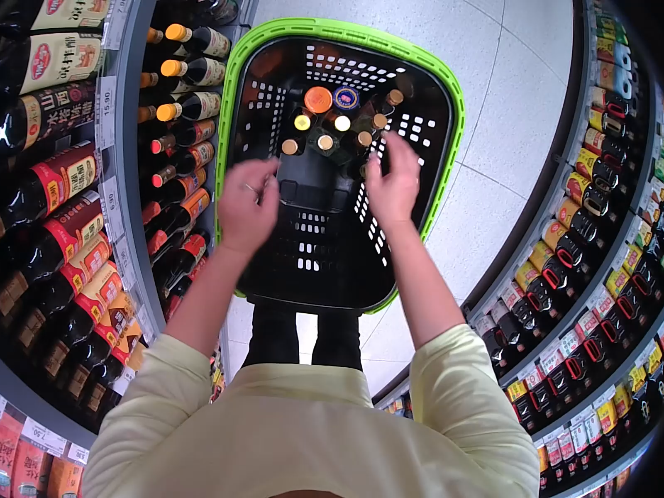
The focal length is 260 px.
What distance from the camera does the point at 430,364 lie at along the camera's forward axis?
0.285 meters

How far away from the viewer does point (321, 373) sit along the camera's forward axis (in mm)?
458

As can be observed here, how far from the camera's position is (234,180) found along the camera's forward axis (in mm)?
294

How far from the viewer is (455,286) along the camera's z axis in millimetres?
1181

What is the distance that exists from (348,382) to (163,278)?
53.2cm

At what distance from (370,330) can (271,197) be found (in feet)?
3.823

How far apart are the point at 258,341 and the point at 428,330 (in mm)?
399

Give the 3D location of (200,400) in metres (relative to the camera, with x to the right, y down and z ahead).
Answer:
(-0.161, 0.190, 0.244)

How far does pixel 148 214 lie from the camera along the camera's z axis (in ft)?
1.322

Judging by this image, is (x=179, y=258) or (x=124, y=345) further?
(x=179, y=258)

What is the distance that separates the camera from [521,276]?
2.980 ft

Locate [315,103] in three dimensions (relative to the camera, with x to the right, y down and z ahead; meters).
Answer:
(-0.033, -0.355, 0.549)

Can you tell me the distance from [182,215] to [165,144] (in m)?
0.213

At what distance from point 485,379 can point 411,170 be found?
292 millimetres

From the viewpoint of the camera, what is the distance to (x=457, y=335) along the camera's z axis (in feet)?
0.934

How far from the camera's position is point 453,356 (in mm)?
262

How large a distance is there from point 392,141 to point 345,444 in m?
0.382

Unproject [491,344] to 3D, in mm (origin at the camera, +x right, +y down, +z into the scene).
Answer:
(793, 453, 998)

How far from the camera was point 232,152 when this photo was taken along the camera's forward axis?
1.100ft
